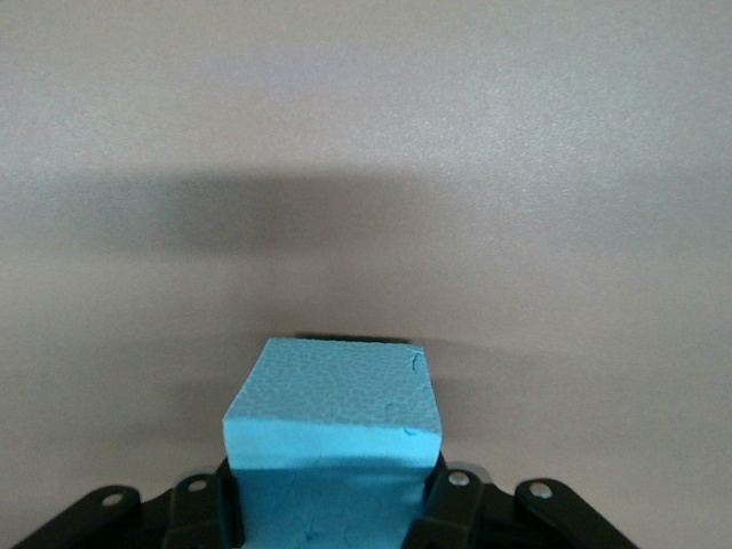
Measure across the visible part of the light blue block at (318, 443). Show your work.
Physical span ≈ 5.7 cm
Opposite edges: (225, 443), (439, 443)
Apparent span = 439 − 225 = 214 px
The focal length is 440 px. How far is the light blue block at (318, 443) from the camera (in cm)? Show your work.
Depth = focal length × physical span ÷ apparent span = 440 × 5.7 ÷ 214 = 11.7 cm
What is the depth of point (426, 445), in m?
0.117
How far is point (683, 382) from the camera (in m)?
0.179
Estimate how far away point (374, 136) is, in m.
0.161
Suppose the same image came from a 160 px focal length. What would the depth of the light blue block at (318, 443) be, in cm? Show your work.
Depth = focal length × physical span ÷ apparent span = 160 × 5.7 ÷ 214 = 4.3 cm
